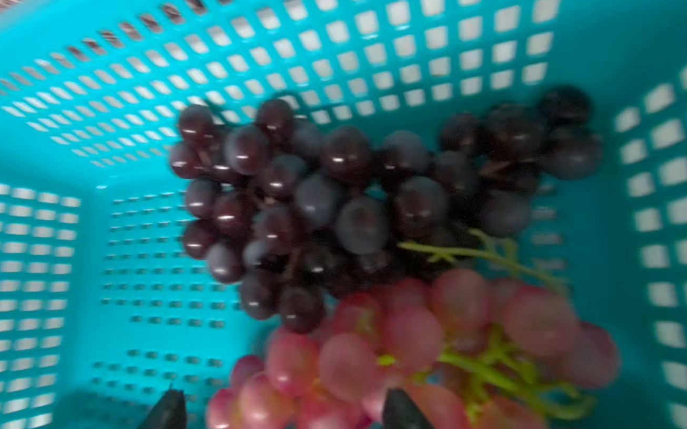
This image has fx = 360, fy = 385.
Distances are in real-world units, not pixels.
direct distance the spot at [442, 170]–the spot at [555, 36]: 2.0 in.
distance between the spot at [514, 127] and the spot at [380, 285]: 2.8 in.
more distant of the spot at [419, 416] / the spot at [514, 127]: The spot at [514, 127].
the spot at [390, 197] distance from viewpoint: 5.3 in.
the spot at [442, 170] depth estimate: 5.4 in.
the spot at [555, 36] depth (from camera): 5.0 in.
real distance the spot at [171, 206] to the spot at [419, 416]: 7.1 in.
